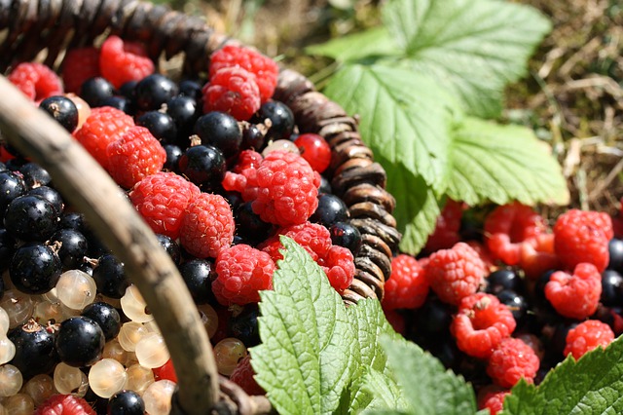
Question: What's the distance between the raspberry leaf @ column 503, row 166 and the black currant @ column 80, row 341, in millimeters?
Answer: Roughly 155 millimeters.

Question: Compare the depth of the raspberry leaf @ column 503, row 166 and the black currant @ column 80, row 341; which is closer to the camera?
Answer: The black currant.

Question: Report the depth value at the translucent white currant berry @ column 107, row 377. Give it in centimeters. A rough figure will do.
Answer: Roughly 25 centimeters.

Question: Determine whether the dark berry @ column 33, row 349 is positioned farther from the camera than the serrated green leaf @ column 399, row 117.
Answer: No.

